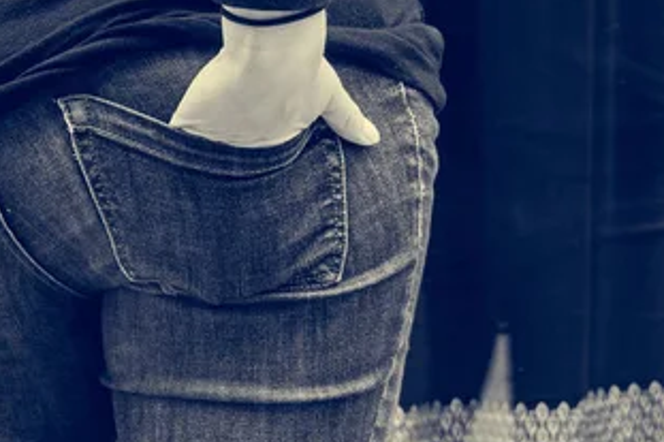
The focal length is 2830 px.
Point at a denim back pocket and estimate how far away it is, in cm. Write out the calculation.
Pixel: (212, 206)
Edge pixels: (80, 163), (344, 246)
Size in the image = √((344 − 80)² + (246 − 163)²) = 277 px
True size ≈ 16.7 cm
Depth = focal length × true size / size in the image = 2830 × 16.7 / 277 = 170.6 cm
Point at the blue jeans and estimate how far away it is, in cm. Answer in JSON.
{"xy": [141, 391], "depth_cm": 173.2}
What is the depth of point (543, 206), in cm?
249.9
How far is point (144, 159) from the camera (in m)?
1.70
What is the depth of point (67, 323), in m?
1.77
